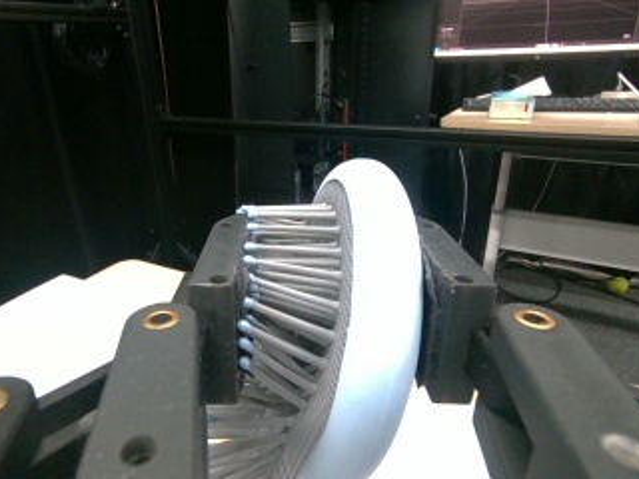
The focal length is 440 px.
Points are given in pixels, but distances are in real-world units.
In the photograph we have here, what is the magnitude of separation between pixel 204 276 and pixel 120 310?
42.9cm

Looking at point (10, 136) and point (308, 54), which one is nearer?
point (10, 136)

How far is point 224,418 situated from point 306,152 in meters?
1.859

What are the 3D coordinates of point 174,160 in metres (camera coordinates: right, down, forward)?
(-0.494, -0.269, 1.447)

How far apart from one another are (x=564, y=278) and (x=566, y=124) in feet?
3.683

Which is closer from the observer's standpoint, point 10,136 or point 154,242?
point 10,136

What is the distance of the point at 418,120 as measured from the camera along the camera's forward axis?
1498 millimetres

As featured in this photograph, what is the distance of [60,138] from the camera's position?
1.203 metres

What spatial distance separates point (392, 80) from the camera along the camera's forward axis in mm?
1605

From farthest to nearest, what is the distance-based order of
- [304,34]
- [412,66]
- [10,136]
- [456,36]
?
[304,34] → [412,66] → [456,36] → [10,136]

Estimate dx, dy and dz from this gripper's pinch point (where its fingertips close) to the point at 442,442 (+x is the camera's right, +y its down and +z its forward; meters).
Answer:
(0.083, 0.132, 0.190)

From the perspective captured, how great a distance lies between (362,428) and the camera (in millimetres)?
78

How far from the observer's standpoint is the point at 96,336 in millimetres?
414

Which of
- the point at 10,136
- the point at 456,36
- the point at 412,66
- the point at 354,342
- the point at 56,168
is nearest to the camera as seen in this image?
the point at 354,342

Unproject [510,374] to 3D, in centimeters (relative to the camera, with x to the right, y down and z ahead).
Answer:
(2.9, 2.0, 6.7)

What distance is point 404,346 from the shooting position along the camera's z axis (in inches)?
3.14

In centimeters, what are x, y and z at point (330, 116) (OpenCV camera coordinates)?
(4.7, -56.3, 199.9)

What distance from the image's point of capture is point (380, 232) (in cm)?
8.7

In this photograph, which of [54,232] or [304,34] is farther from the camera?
[304,34]

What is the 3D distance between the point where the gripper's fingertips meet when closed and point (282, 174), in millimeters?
1516

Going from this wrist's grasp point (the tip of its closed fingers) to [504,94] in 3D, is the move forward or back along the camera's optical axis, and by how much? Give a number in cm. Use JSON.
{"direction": "forward", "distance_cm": 100.3}

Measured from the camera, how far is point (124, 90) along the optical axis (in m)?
1.356

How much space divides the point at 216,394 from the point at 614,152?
0.986 metres

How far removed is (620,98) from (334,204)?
4.648 feet

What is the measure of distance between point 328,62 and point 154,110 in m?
0.882

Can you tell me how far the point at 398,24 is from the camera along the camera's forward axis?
1.527 meters

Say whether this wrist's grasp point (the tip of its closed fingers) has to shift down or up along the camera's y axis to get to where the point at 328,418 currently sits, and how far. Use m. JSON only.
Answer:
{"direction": "down", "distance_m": 0.026}
